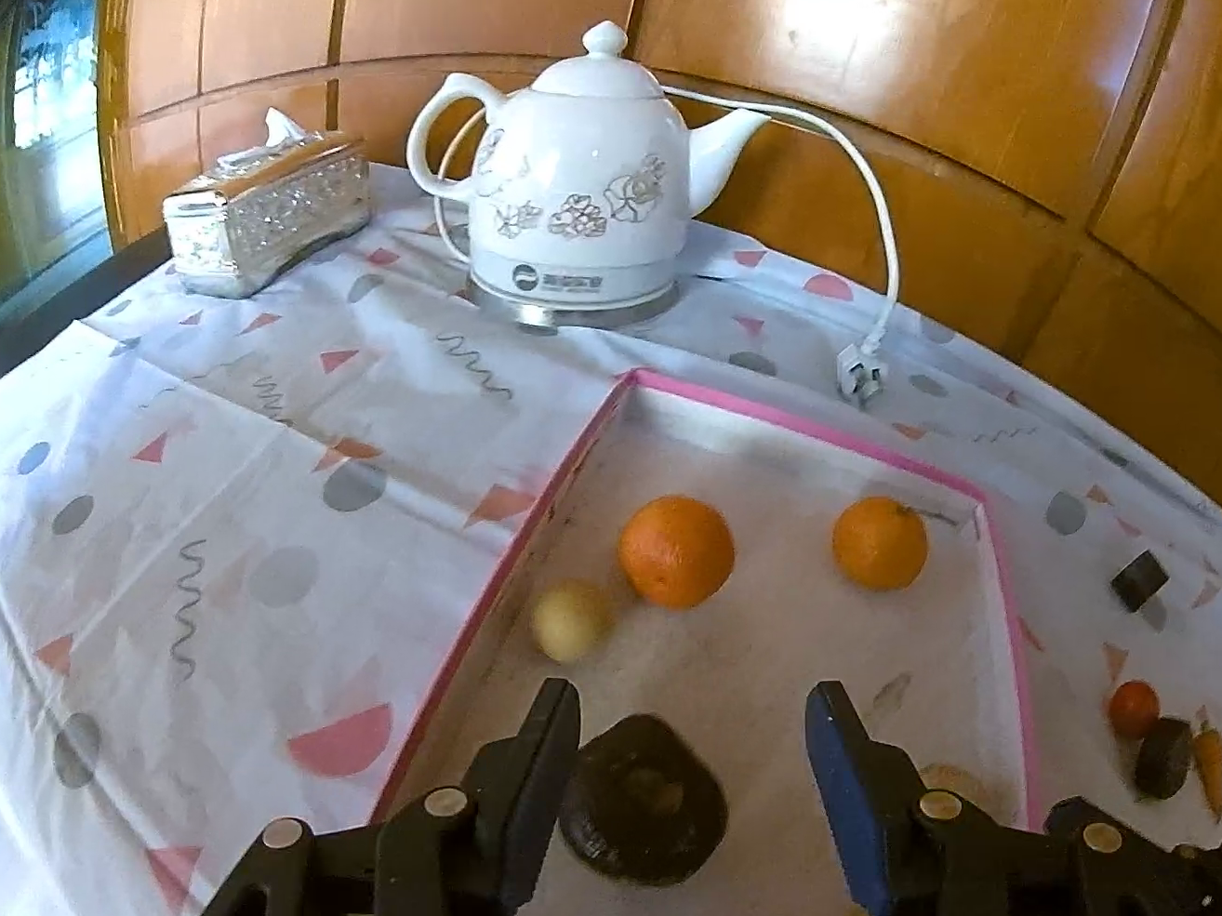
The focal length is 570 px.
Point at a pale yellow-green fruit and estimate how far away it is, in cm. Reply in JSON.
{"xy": [568, 619], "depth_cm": 17.1}
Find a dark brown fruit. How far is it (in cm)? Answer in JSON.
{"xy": [644, 798], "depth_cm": 13.4}
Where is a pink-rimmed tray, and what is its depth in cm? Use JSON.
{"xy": [546, 498], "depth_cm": 19.6}
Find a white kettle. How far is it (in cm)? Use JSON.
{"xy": [583, 191], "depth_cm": 27.1}
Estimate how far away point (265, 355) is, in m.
0.269
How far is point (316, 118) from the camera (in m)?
0.423
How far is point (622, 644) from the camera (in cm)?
19.3
